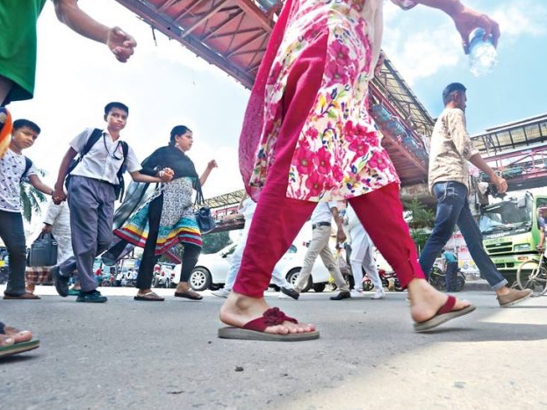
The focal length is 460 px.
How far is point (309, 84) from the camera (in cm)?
170.7
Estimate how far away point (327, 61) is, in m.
1.717
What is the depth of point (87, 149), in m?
3.186
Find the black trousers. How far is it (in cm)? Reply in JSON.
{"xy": [151, 249], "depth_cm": 333.5}
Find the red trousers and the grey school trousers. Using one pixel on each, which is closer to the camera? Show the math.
Red trousers: at (297, 212), depth ~ 164.7 cm
Grey school trousers: at (89, 226), depth ~ 306.8 cm
Compare the depths: 164.7 < 306.8
Closer: red trousers
